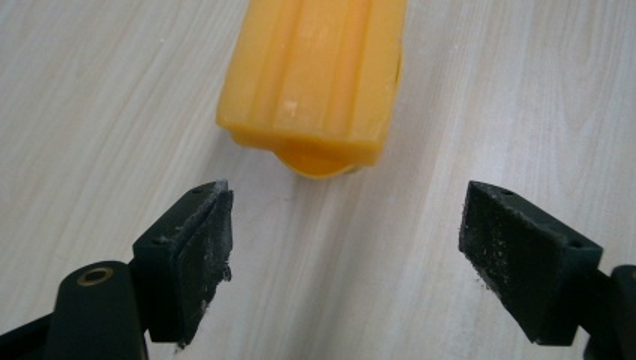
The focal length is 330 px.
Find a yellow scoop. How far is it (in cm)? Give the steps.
Location: (309, 89)
Endpoints: (227, 76), (395, 92)
Size in pixels = √((395 − 227)² + (92 − 76)²) = 169 px
True size ≈ 6.9 cm
Depth = focal length × true size / size in pixels = 330 × 6.9 / 169 = 13.5 cm
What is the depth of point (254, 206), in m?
0.21
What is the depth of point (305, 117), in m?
0.13
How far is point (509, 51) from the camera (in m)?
0.23
